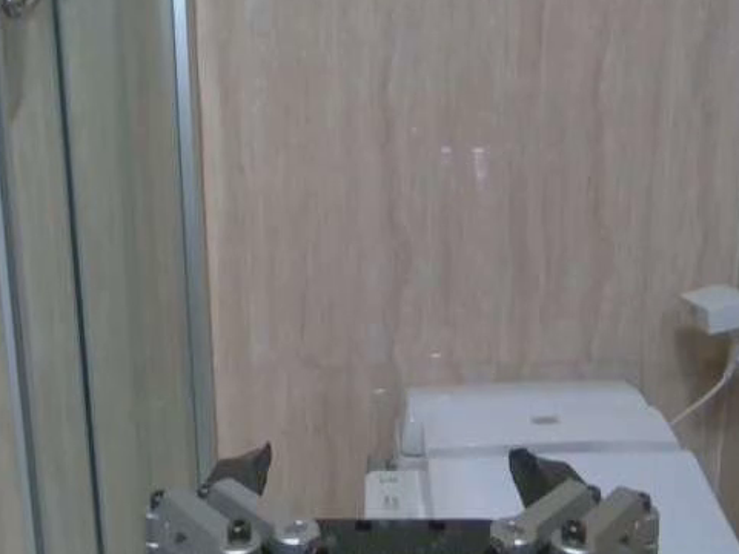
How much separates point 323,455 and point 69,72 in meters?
0.677

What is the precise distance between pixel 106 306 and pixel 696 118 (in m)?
1.083

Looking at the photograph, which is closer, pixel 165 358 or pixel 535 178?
pixel 165 358

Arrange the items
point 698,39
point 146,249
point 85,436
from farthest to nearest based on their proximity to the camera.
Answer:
1. point 698,39
2. point 146,249
3. point 85,436

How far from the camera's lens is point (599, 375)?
104.3cm

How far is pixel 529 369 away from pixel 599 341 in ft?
0.503

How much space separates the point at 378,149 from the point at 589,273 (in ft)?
1.538

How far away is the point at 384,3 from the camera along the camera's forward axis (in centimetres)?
93.9

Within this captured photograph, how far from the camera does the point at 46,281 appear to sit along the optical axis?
0.626 m

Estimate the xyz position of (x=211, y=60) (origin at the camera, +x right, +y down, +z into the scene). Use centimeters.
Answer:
(-29.9, -30.5, 95.1)

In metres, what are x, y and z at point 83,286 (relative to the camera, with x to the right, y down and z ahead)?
(-0.370, 0.009, 0.643)

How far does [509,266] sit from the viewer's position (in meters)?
1.012

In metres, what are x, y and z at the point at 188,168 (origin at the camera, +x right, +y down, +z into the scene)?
(-0.344, -0.154, 0.949)

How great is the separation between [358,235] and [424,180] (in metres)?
0.153

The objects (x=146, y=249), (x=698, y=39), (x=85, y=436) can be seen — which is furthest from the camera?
(x=698, y=39)

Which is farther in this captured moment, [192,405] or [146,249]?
[192,405]

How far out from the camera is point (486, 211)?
99.8 cm

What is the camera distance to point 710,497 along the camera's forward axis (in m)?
0.658

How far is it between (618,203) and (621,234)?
0.047m

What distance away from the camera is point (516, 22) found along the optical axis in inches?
37.44

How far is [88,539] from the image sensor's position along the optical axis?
62.1cm

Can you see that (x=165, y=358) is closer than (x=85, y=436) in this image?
No

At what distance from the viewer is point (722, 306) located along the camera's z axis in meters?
0.914
